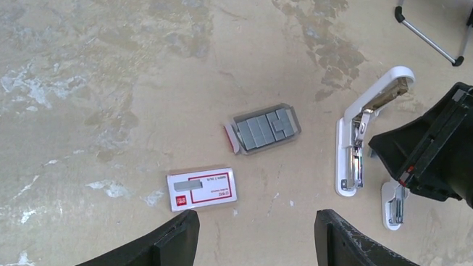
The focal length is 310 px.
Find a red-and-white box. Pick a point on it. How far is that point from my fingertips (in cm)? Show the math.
Where the fingertips would meet: pixel (260, 216), depth ≈ 14.8 cm
Red-and-white box: pixel (205, 188), depth ≈ 32.4 cm
Ahead = object depth - fingertip depth = 32.4 - 14.8 = 17.6 cm
Right of the fingertips ≈ -6.7 cm
Down from the fingertips ≈ 0.0 cm
Distance = √(ahead² + right² + down²) = √(17.6² + (-6.7)² + 0.0²) = 18.8 cm
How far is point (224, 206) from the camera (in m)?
0.346
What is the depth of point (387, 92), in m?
0.345
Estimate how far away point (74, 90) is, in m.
0.302
